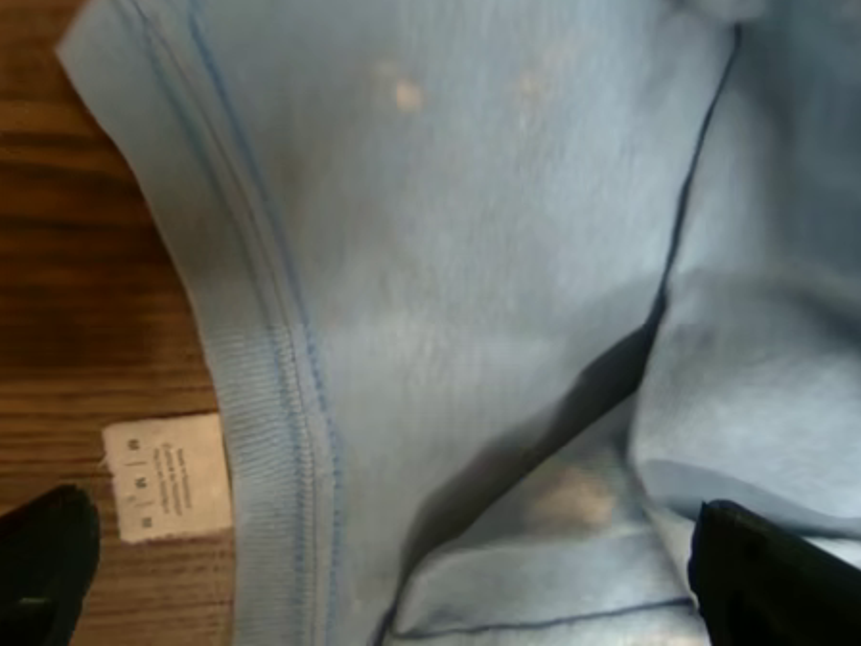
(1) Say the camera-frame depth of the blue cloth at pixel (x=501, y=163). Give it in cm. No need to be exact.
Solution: 12cm
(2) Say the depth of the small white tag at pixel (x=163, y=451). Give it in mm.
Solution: 126mm
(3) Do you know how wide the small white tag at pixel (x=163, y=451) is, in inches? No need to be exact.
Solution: 1in
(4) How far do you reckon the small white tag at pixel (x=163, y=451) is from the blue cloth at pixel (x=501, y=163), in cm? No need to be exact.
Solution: 9cm
